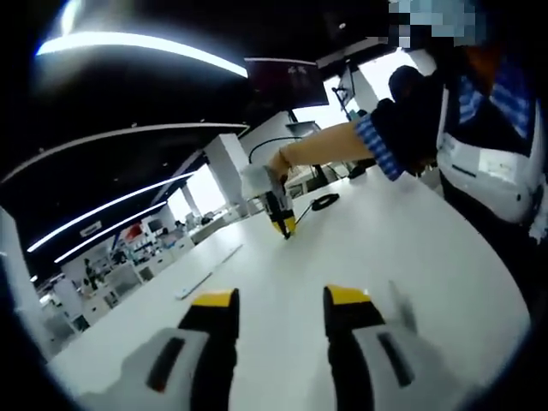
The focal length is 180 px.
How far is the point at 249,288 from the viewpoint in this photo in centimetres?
30.6

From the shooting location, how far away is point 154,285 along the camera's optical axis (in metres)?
0.624

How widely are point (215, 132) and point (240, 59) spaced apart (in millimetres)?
2353

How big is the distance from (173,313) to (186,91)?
3034 mm

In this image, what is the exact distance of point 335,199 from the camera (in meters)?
0.567

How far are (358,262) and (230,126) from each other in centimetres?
471.4

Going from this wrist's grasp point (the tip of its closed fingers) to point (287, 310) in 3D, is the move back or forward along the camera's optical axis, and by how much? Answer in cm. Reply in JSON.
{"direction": "forward", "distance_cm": 8.3}

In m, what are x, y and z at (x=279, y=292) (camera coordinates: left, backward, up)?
(-0.004, -0.255, -0.135)

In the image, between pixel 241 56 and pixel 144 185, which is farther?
pixel 144 185

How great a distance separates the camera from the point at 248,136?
206.95 inches

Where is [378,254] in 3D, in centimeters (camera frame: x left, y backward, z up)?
(-14.1, -21.5, -7.0)

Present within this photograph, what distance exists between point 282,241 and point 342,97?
5.634ft

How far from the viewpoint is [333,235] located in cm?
34.7

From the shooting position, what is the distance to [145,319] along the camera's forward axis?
12.44 inches

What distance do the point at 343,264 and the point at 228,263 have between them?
36.3cm

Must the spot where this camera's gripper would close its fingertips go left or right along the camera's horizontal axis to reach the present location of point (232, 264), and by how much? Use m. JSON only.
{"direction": "left", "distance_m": 0.123}

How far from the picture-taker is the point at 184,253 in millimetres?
2234

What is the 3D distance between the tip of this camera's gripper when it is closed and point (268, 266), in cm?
24.9

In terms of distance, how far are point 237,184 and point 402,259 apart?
4624mm

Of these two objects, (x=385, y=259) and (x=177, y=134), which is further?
(x=177, y=134)

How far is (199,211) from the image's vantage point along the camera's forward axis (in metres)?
6.337

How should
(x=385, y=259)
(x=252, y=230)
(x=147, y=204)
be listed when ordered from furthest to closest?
(x=147, y=204)
(x=252, y=230)
(x=385, y=259)

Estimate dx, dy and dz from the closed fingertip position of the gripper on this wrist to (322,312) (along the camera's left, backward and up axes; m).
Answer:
(-0.054, -0.050, -0.073)

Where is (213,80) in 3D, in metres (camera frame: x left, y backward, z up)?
(1.060, -2.356, 2.063)

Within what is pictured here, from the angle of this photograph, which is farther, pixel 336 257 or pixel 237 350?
pixel 336 257

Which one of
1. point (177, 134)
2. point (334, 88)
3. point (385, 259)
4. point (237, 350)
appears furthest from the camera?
point (177, 134)

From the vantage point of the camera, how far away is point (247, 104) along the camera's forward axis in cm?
374.2
